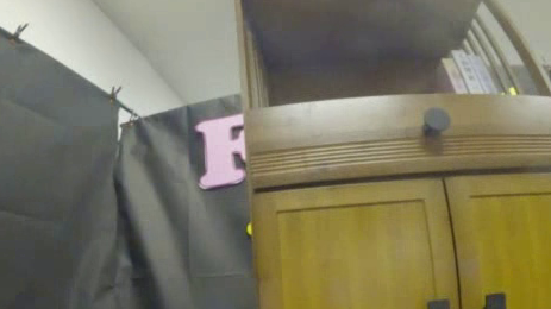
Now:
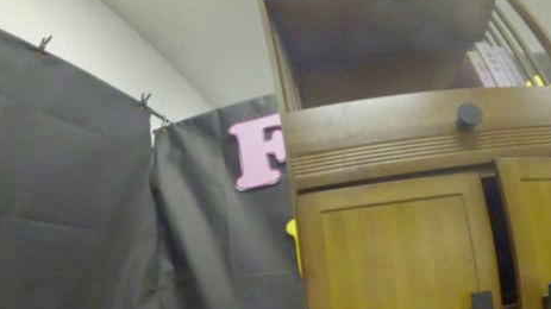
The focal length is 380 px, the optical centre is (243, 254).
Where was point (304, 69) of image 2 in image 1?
[275, 68]
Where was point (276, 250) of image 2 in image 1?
[235, 250]
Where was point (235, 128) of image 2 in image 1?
[202, 126]
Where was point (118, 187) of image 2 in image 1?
[80, 179]
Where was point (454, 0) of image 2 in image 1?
[440, 5]
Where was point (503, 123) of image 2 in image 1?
[472, 130]
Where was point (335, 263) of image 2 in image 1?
[289, 264]
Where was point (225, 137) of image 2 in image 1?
[192, 134]
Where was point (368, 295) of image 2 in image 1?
[321, 298]
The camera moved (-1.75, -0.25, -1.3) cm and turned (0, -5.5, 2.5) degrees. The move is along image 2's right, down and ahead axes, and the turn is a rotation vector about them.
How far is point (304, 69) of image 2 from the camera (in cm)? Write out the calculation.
In image 1: (275, 68)
Lens distortion: too large to triangulate
Depth by eye ~ 108.6 cm
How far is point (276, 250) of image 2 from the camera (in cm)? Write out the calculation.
In image 1: (235, 250)
Lens distortion: small
Corrected for the turn = (235, 250) rotated by (0, 5.5, -2.5) degrees = (271, 250)
Disparity in x = 271 - 276 = -5 px, too small to triangulate
Depth by eye ~ 146.9 cm
